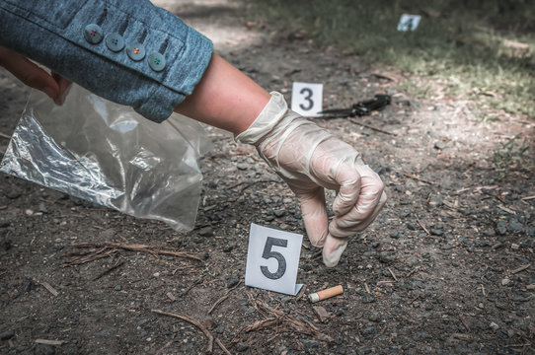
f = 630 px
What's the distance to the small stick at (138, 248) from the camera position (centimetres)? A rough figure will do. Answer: 64 centimetres
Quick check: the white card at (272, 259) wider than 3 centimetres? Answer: yep
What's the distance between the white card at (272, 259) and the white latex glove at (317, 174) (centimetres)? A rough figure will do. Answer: 10 centimetres
